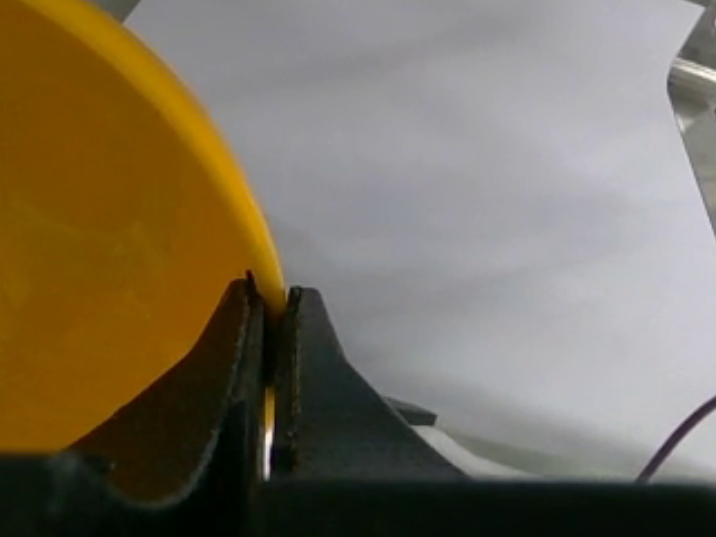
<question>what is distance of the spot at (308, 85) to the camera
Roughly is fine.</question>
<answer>approximately 62 centimeters</answer>
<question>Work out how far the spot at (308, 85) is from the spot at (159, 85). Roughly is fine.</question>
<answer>approximately 51 centimeters</answer>
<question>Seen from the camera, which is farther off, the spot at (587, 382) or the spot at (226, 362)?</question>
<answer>the spot at (587, 382)</answer>
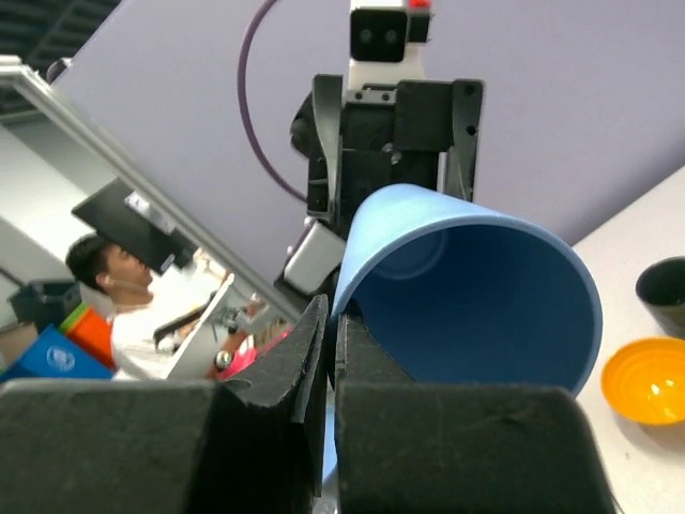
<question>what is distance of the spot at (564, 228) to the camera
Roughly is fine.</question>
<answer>approximately 89 centimeters</answer>
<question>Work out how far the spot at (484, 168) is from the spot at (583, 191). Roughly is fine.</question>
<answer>approximately 22 centimeters</answer>
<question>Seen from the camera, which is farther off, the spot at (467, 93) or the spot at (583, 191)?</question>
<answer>the spot at (583, 191)</answer>
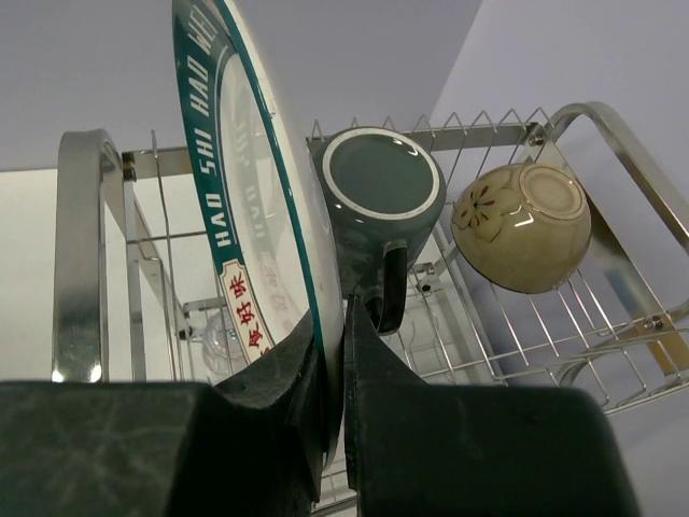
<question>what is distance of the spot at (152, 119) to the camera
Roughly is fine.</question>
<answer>approximately 66 centimeters</answer>
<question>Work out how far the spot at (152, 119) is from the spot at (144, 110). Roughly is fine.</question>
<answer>approximately 2 centimeters</answer>
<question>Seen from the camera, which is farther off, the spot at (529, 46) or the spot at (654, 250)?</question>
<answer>the spot at (529, 46)</answer>
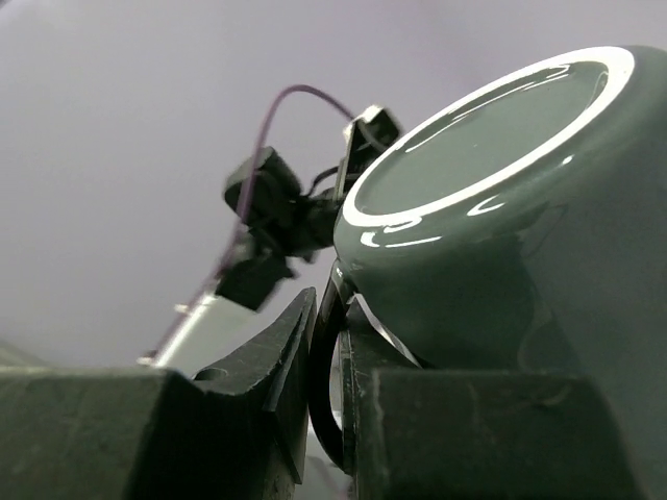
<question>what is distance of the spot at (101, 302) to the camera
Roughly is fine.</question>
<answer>approximately 70 centimeters</answer>
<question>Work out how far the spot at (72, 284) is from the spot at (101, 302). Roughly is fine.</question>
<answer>approximately 5 centimeters</answer>
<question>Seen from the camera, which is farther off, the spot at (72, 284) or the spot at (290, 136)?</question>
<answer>the spot at (290, 136)</answer>
